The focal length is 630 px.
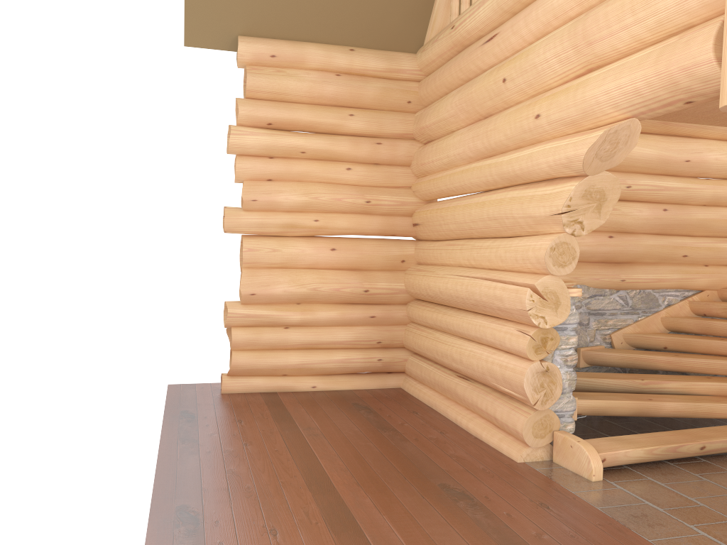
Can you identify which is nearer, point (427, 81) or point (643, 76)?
point (643, 76)

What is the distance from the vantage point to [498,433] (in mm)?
5897

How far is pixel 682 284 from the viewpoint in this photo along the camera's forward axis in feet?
23.8

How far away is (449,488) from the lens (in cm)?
479

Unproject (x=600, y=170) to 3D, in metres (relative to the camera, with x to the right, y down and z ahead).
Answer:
(1.81, -0.78, 4.82)

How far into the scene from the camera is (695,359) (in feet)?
21.5

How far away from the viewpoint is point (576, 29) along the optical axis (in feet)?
15.5

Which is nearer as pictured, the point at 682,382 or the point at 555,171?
the point at 555,171

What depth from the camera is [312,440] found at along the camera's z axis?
594 cm

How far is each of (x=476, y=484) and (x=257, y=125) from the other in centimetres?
497

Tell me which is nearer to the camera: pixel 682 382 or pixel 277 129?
pixel 682 382

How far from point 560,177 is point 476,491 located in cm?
260

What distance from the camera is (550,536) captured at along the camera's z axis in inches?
158

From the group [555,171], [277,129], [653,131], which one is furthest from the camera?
[277,129]

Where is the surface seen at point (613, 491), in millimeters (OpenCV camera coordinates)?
(1907, 1673, 4810)

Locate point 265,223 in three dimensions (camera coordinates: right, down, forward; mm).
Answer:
(-1211, -612, 7813)

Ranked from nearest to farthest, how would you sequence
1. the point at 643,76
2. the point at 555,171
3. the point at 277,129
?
the point at 643,76 → the point at 555,171 → the point at 277,129

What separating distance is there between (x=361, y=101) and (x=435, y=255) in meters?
2.19

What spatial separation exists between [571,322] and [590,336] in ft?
5.62

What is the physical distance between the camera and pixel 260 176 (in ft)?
25.5

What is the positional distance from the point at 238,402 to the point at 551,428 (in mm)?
3611

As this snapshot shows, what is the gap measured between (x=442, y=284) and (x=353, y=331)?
68.0 inches

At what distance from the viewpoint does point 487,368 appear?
6.00 m
